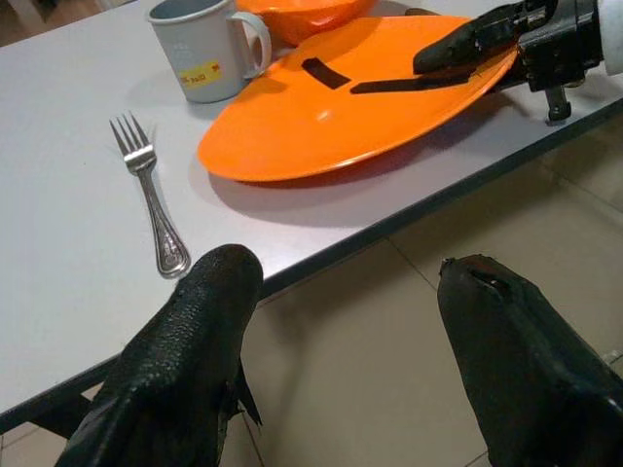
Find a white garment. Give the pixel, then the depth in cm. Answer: Not in view
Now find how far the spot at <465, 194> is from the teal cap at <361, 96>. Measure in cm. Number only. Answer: Not in this picture
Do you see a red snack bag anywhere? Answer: No
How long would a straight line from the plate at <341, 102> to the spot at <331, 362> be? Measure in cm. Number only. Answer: 65.7
